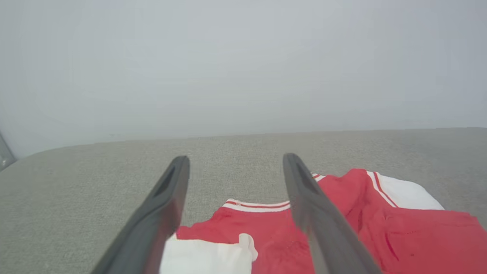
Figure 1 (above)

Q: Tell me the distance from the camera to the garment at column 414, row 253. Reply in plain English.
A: That's 8.2 inches.
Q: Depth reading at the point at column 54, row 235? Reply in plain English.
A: It's 10.3 inches away.
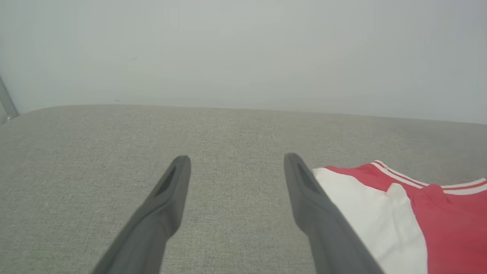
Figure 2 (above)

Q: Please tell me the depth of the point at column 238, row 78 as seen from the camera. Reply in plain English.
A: It's roughly 23.9 inches from the lens.
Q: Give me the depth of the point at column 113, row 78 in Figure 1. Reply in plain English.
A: That's 21.8 inches.
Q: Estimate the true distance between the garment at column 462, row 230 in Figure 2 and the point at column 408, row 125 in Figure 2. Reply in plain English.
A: 11.9 inches
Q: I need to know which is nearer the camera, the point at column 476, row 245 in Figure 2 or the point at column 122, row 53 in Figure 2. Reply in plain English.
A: The point at column 476, row 245 in Figure 2, it seems.
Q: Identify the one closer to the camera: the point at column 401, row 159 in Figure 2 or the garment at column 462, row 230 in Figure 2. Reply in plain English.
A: That's the garment at column 462, row 230 in Figure 2.
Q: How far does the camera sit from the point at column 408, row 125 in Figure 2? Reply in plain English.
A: Looks like 18.0 inches.
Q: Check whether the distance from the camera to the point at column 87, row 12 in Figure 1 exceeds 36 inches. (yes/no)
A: no
